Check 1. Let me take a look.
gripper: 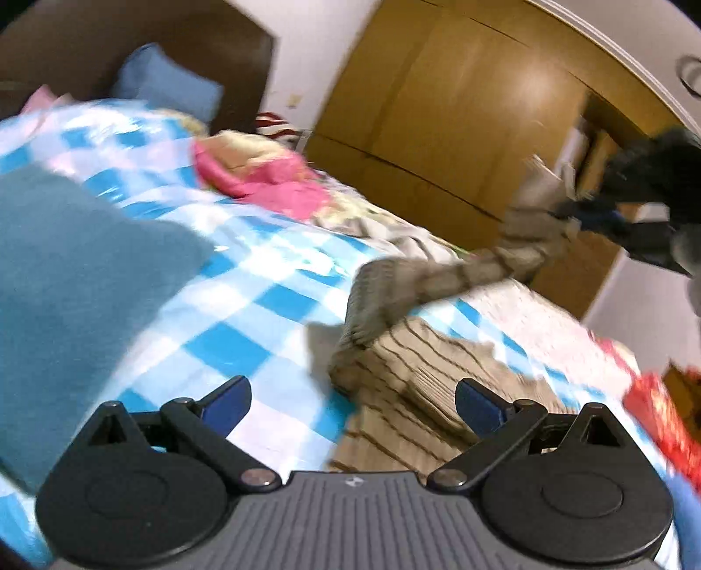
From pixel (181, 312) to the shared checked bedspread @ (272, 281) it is 0.141 m.
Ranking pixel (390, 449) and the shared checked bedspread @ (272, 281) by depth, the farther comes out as the shared checked bedspread @ (272, 281).
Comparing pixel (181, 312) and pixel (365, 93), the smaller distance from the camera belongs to pixel (181, 312).
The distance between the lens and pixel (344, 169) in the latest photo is 2.179 m.
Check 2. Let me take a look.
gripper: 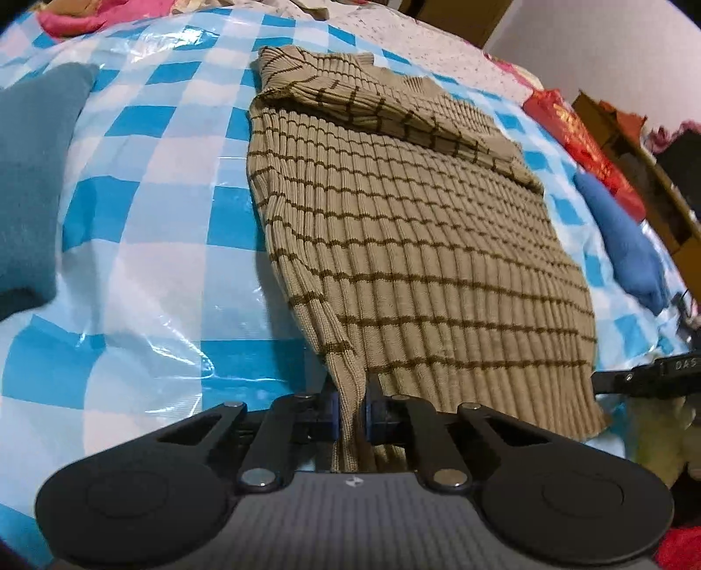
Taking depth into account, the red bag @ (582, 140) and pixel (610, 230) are 0.378 m apart.
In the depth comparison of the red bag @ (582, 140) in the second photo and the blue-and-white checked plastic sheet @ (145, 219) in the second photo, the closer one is the blue-and-white checked plastic sheet.
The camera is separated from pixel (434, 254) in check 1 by 0.776 m.
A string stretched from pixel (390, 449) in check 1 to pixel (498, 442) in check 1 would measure 0.162 m.
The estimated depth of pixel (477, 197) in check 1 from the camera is 2.010 m.
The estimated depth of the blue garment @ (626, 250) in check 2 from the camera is 0.353 m.
